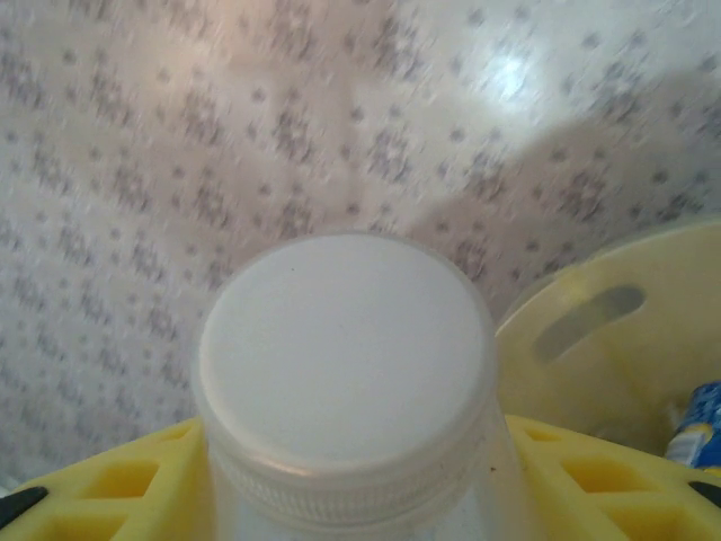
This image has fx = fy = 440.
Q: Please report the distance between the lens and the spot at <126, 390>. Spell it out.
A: sixty-one centimetres
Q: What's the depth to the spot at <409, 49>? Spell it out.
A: thirty-four centimetres
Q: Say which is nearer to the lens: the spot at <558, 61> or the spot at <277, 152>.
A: the spot at <558, 61>
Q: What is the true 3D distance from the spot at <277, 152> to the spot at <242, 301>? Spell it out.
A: thirty-six centimetres
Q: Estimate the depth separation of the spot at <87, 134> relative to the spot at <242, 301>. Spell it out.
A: thirty-six centimetres
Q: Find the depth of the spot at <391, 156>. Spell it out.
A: thirty-nine centimetres
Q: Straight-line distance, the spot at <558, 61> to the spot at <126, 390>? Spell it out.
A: sixty-four centimetres
